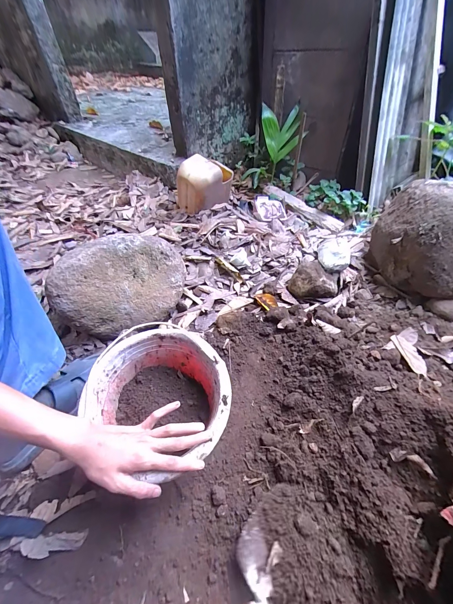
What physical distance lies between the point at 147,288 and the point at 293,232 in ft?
1.945

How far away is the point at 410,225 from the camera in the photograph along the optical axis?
69.7 cm

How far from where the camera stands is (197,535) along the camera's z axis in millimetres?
442

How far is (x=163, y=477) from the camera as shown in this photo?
0.370 metres

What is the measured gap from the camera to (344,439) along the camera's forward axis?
1.541 feet

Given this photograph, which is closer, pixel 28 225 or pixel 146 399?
pixel 146 399

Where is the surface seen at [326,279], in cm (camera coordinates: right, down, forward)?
(29.0, -6.6, 75.7)

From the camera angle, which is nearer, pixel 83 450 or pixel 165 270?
pixel 83 450

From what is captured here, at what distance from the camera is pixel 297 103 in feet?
3.540

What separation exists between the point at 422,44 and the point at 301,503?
140.3cm

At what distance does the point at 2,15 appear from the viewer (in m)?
1.458

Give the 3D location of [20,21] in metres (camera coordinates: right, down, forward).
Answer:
(-1.081, -1.471, 1.365)

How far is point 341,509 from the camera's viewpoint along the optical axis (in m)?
0.430

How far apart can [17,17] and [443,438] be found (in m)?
2.437

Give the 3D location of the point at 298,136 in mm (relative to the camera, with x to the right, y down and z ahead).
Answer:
(297, -679, 1070)

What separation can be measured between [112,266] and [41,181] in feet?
3.773

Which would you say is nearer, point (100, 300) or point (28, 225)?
point (100, 300)

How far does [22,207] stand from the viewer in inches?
44.20

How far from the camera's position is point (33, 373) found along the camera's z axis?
1.563 feet

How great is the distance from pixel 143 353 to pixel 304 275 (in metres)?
0.487

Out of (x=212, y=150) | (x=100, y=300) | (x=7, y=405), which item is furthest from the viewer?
(x=212, y=150)

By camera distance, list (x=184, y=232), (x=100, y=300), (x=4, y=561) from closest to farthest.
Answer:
1. (x=4, y=561)
2. (x=100, y=300)
3. (x=184, y=232)

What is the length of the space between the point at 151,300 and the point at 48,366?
26.1cm
